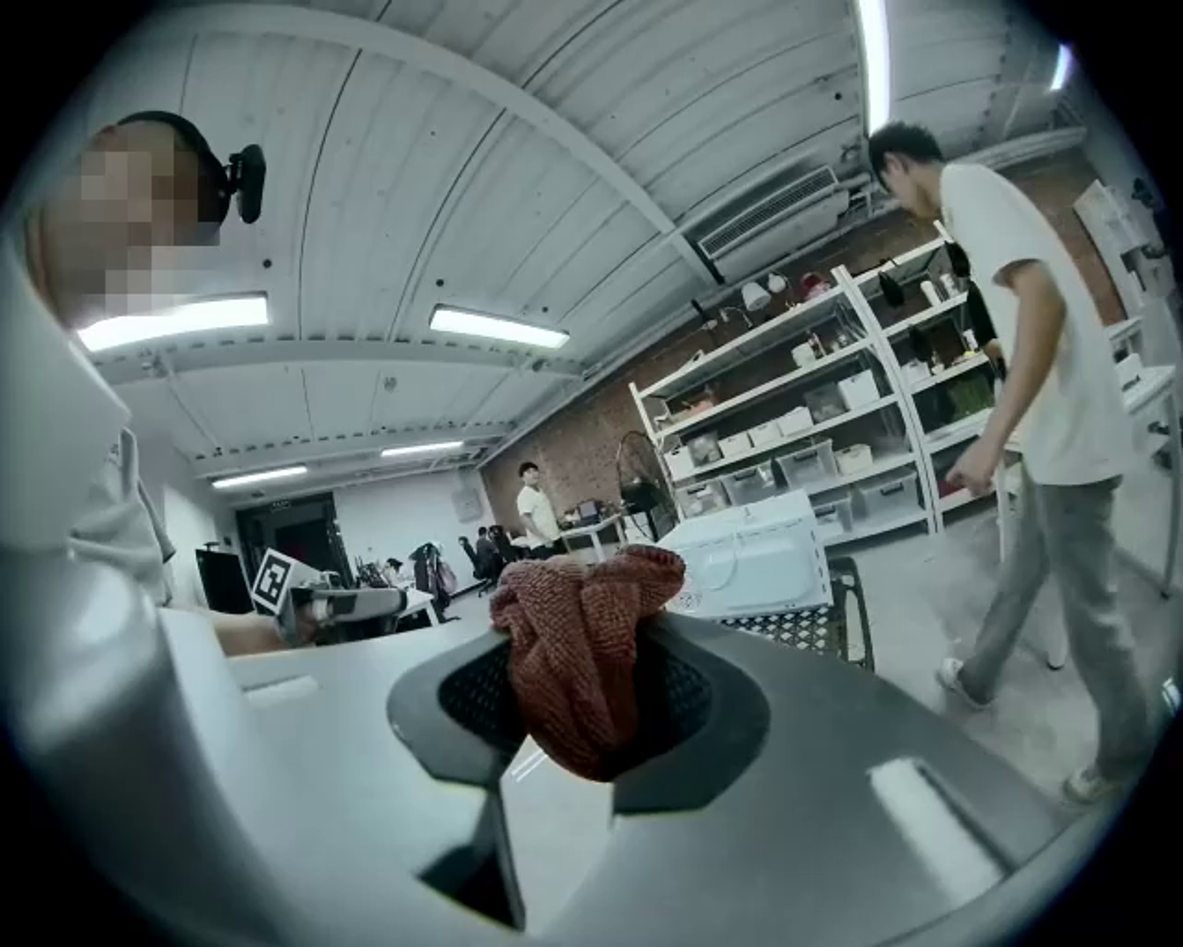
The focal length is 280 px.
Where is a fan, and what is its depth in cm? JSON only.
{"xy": [638, 494], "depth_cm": 182.7}
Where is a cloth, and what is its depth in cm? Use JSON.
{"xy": [568, 616], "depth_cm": 8.0}
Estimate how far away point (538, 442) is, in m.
4.46
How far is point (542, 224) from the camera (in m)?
1.46
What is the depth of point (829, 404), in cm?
157.2
